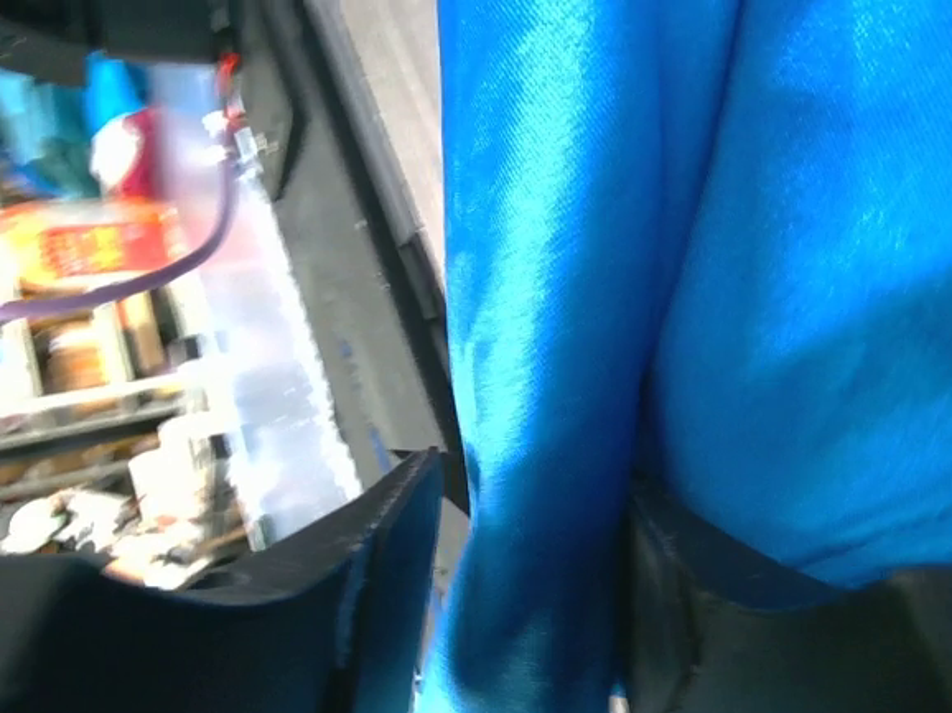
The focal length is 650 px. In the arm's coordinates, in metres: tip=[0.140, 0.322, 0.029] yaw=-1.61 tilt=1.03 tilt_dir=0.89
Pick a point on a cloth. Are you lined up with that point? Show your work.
Cloth: at (751, 229)
Spot straight below the gripper: (528, 468)
Error right in the image ≈ 0.049 m
Error up in the image ≈ 0.057 m
Image right, in the arm's axes = (cos(yaw), sin(yaw)) = (cos(-1.61), sin(-1.61)) = (-0.039, -0.999)
Image up, in the arm's axes = (-sin(yaw), cos(yaw)) = (0.999, -0.039)
Move = error right × image right + error up × image up = 0.049 × (-0.039, -0.999) + 0.057 × (0.999, -0.039) = (0.055, -0.051) m
New position = tip + move = (0.140, 0.322) + (0.055, -0.051) = (0.195, 0.271) m
Distance to move = √(0.055² + (-0.051)²) = 0.075 m
Lined up (within 0.02 m)? 0.075 ≥ 0.02, so no
